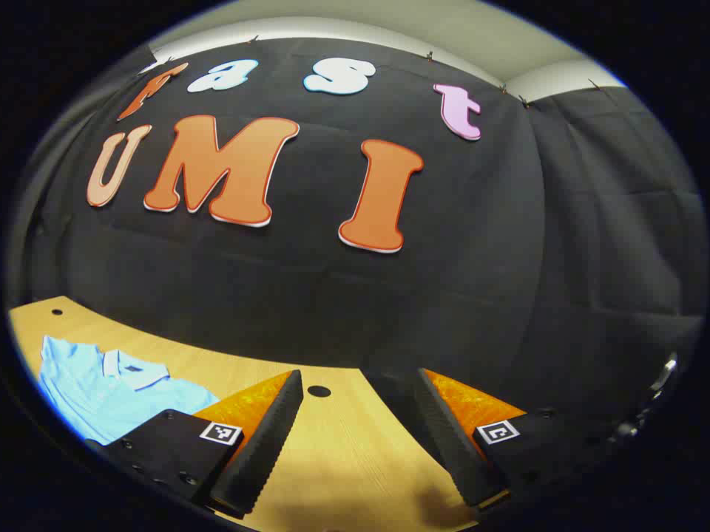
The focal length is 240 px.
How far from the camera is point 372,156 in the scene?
1.716 feet

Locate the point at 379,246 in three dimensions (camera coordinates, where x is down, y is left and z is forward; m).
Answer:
(-0.051, -0.055, 0.540)

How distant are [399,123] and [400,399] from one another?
900 mm

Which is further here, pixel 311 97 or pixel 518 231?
pixel 518 231

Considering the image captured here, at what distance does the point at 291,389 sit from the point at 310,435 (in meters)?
0.325

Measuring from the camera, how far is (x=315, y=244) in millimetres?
529

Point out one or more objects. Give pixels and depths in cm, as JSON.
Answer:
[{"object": "table", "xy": [358, 450], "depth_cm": 29.0}]

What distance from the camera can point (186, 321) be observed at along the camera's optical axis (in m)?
0.503

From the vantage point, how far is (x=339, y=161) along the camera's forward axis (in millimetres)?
517

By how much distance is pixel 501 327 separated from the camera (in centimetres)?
61.4

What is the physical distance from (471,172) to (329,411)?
2.581 ft

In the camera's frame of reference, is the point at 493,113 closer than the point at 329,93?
No

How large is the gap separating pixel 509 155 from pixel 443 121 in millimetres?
268

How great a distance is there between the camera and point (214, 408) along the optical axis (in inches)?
3.15

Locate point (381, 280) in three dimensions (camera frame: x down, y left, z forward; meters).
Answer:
(0.040, -0.064, 0.574)

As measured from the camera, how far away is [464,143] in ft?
1.895

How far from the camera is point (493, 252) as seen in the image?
0.596 meters

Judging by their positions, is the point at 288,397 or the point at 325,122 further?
the point at 325,122
